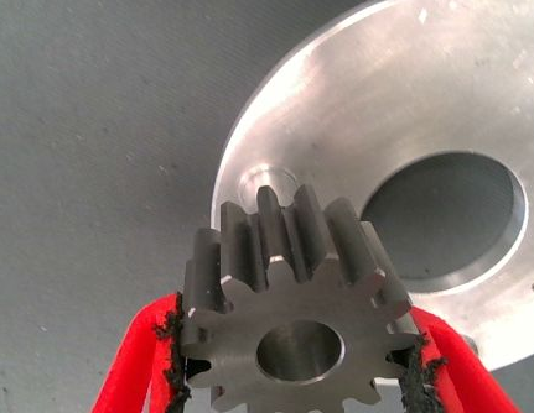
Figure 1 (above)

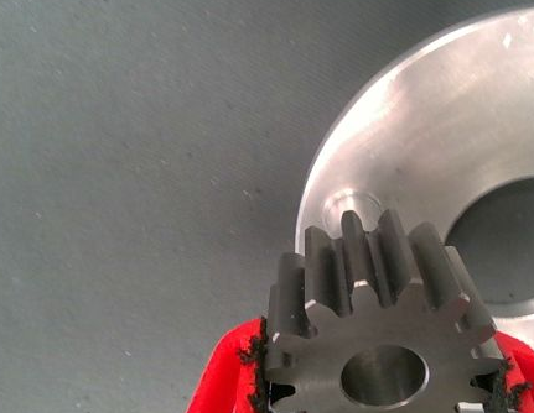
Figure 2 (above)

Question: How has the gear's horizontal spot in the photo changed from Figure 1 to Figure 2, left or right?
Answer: Right

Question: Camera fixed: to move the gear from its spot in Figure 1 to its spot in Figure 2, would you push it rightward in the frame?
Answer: Yes

